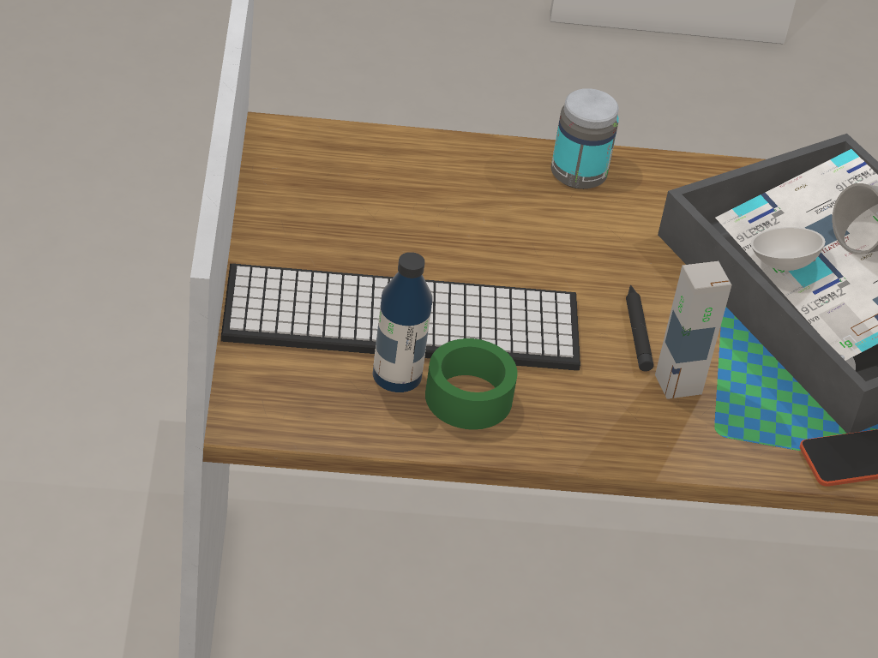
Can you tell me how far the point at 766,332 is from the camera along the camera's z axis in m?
2.570

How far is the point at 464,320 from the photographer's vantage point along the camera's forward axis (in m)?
2.539

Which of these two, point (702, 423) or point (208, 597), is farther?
point (208, 597)

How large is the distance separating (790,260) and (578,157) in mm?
331

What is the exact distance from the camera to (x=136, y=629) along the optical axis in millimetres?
3203

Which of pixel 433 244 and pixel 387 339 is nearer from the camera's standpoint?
pixel 387 339

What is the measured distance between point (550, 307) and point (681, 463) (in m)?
0.277

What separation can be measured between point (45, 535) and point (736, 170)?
1.302 meters

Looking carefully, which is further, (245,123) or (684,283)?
(245,123)

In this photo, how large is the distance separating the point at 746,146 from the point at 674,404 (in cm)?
185.8

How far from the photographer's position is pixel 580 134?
2702mm

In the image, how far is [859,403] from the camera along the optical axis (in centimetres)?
244.7

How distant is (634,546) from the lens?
135.19 inches

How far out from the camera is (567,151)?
2.731m

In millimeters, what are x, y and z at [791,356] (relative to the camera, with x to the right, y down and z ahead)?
(432, 34, 2538)

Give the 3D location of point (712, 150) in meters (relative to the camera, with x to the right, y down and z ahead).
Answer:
(0.558, -0.365, 4.235)

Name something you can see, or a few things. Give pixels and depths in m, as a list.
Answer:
- marker (639, 330): 2.554 m

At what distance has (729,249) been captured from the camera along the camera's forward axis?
8.512ft
